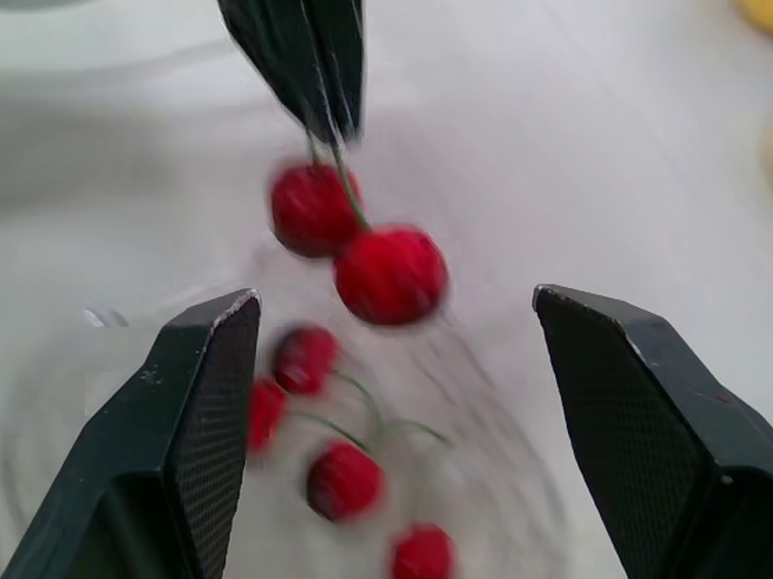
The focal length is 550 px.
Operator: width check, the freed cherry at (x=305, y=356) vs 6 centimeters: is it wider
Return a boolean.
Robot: false
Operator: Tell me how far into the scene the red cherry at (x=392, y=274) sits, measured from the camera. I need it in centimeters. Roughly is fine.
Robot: 12 centimeters
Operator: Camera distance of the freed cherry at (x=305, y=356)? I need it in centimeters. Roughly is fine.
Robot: 23 centimeters
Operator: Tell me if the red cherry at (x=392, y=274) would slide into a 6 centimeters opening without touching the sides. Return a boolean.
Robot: true
